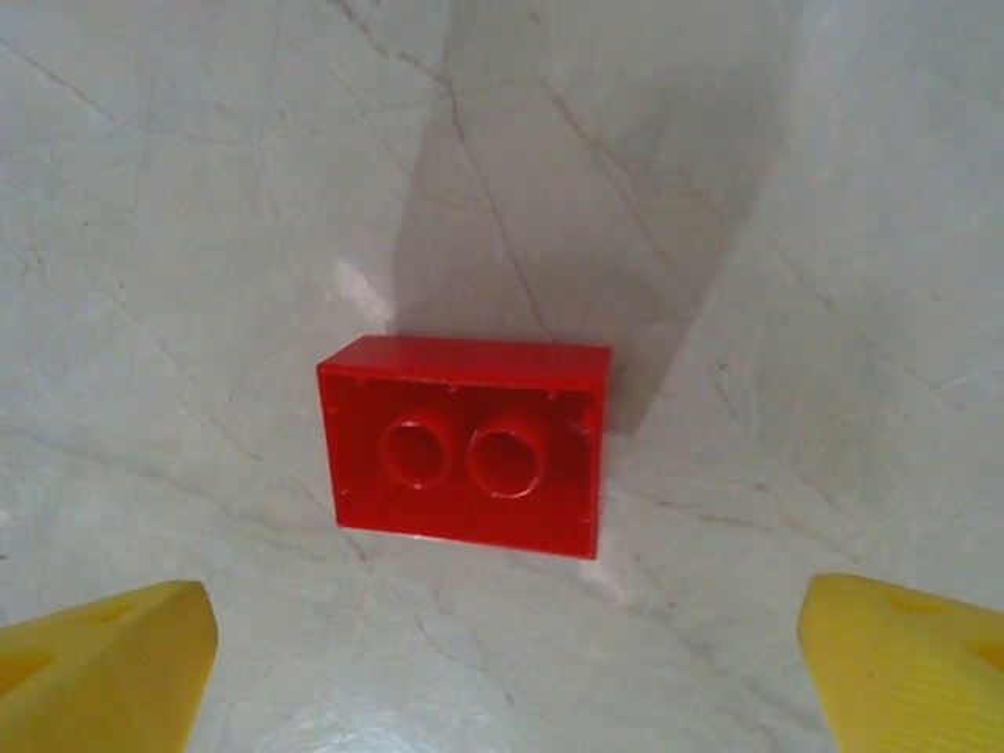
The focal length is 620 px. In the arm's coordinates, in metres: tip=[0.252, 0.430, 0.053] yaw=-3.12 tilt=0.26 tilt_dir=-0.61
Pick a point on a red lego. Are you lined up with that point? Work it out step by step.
Red lego: pixel (463, 447)
Spot straight below the gripper: (523, 550)
Error right in the image: about -0.012 m
Error up in the image: about 0.016 m
Image right, in the arm's axes = (cos(yaw), sin(yaw)) = (cos(-3.12), sin(-3.12)) = (-1.000, -0.022)
Image up, in the arm's axes = (-sin(yaw), cos(yaw)) = (0.022, -1.000)
Move = error right * image right + error up * image up = -0.012 * (-1.000, -0.022) + 0.016 * (0.022, -1.000) = (0.012, -0.016) m
New position = tip + move = (0.252, 0.430) + (0.012, -0.016) = (0.264, 0.414) m
Length of the move = sqrt(0.012^2 + (-0.016)^2) = 0.02000 m
Lined up (within 0.02 m)? 0.02000 >= 0.02, so no
